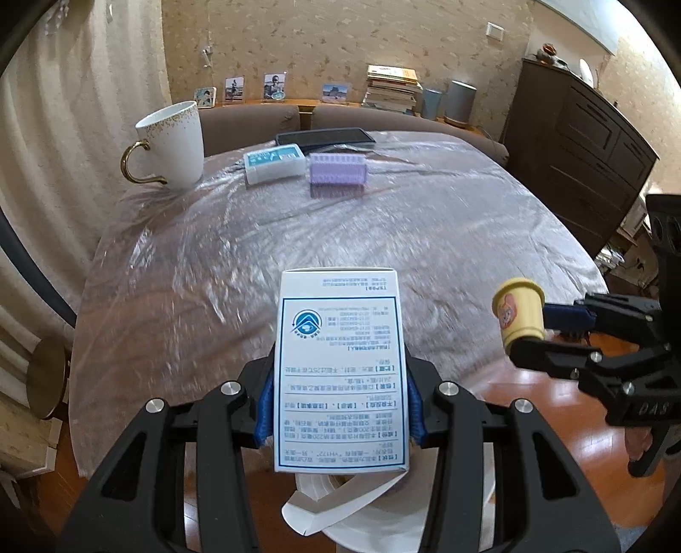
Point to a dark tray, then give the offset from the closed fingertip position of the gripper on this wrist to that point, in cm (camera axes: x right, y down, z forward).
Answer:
(324, 137), offset (-2.1, -25.8, 24.0)

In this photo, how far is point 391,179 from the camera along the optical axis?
0.33m

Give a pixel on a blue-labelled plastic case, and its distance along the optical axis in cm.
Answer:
[275, 164], 30.1 cm

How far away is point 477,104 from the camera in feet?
3.29

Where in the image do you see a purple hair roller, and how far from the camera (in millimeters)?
[339,170], 286 millimeters

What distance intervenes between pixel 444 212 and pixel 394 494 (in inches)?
11.43

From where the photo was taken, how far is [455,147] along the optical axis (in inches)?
16.77

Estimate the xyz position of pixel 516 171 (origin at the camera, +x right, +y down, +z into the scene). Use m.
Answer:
(0.880, -0.527, 0.981)

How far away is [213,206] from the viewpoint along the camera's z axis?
277mm

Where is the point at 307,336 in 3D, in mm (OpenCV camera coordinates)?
(-11, 21, 95)

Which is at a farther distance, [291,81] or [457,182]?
[291,81]

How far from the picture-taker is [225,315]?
192mm

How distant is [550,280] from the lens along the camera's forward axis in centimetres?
23.1

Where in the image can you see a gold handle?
(125,162)

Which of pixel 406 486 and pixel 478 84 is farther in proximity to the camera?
pixel 478 84

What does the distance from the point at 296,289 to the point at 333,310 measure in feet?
0.06

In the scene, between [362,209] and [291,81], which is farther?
[291,81]

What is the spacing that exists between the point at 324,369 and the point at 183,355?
0.456 ft

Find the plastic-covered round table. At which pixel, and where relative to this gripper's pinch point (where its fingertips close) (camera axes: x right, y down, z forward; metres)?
(341, 230), offset (0.004, -0.083, 0.127)

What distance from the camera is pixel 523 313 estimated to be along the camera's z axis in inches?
5.12

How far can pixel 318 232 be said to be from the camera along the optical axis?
25.4 centimetres

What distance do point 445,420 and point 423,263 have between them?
0.603ft
